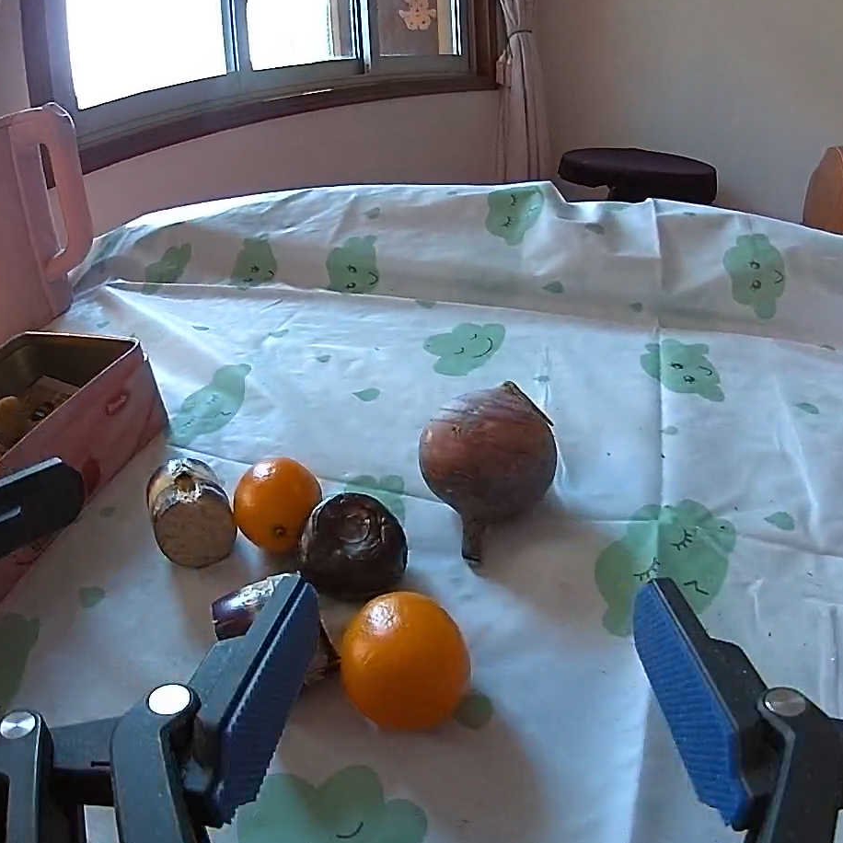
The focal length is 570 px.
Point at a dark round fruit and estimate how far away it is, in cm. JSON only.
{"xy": [352, 549], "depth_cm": 17.6}
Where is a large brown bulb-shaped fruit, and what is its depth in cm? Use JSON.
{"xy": [490, 457], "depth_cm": 18.7}
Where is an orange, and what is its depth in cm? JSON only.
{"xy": [402, 653], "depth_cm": 13.6}
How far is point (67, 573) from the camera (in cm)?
18.6
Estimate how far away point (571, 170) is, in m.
1.86
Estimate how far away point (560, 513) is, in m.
0.21
